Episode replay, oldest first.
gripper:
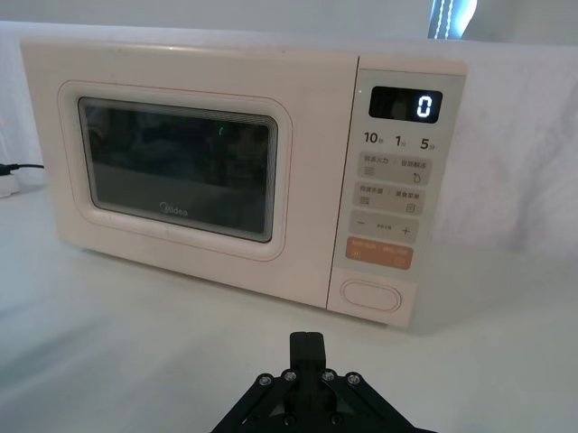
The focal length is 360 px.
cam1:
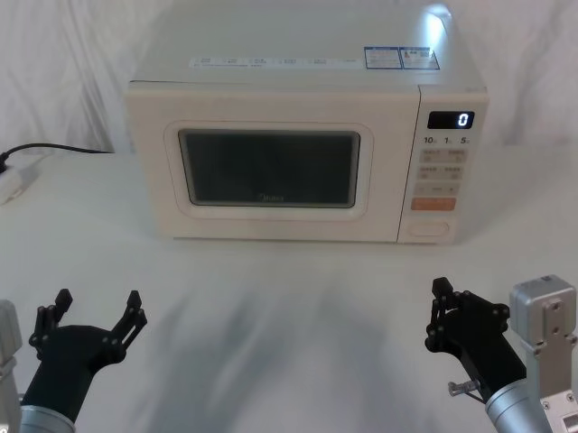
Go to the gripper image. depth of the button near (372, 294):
336 millimeters
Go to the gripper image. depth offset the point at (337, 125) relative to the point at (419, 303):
-110 millimeters
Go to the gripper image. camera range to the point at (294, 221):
336 millimeters
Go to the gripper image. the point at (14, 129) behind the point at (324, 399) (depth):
678 millimeters
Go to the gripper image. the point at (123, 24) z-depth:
787 millimeters
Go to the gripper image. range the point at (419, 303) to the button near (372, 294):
99 millimeters
